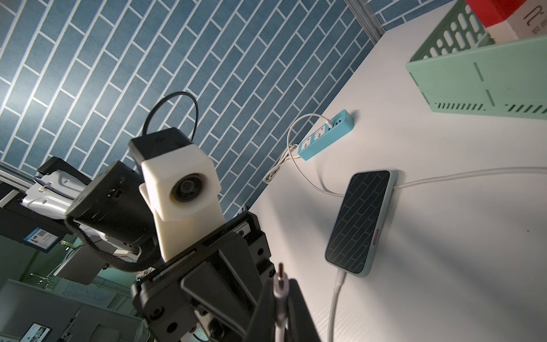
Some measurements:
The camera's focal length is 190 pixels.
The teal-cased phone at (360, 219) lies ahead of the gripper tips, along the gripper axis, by 16.0 cm.
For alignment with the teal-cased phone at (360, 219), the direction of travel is right.
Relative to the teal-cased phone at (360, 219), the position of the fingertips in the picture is lower.
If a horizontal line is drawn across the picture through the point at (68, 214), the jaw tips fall below it.
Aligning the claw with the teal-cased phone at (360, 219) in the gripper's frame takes 11.9 cm to the right and 8.5 cm down.
